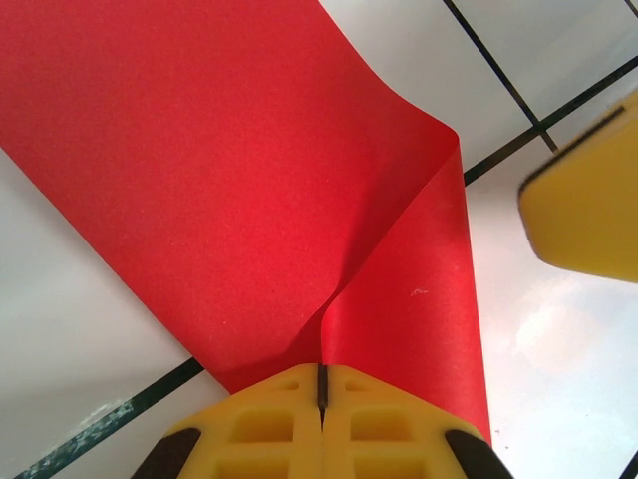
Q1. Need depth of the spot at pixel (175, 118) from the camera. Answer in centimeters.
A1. 10.2 cm

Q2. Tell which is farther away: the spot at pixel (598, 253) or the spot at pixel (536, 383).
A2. The spot at pixel (536, 383)

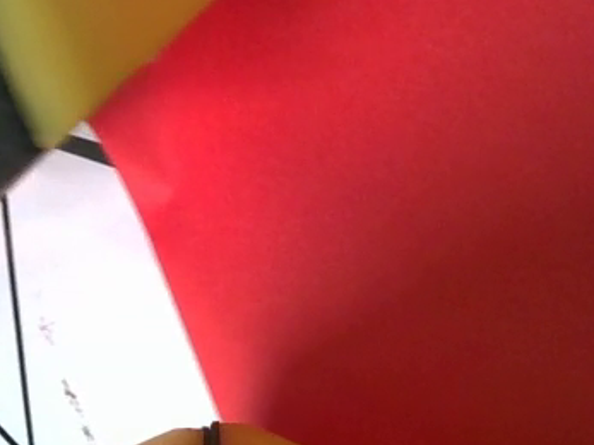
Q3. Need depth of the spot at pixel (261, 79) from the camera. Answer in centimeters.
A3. 9.4 cm

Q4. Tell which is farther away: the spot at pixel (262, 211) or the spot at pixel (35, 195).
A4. The spot at pixel (35, 195)

